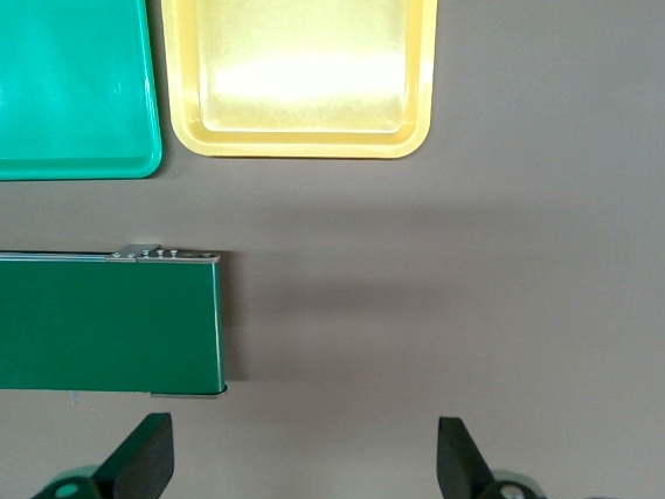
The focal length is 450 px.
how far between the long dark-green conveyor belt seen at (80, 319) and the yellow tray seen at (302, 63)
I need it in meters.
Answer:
0.356m
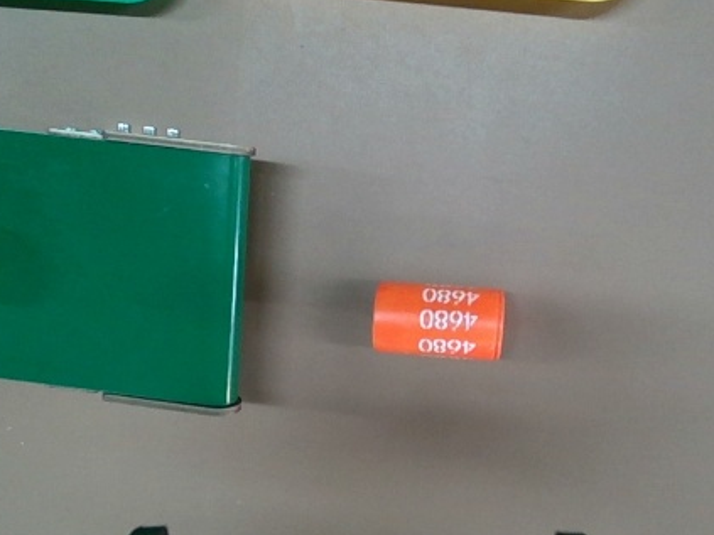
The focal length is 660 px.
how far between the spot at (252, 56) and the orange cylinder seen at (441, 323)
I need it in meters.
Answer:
0.206m
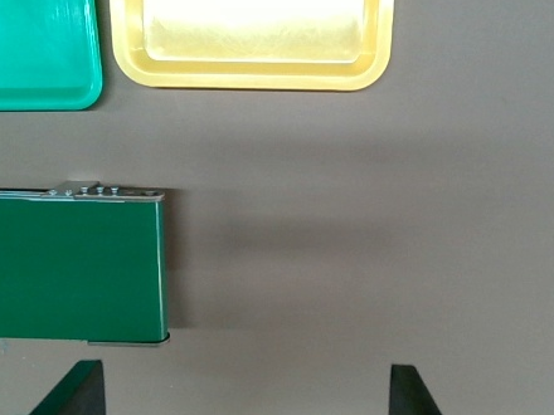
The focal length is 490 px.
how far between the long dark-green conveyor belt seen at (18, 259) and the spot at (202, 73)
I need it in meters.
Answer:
0.256m
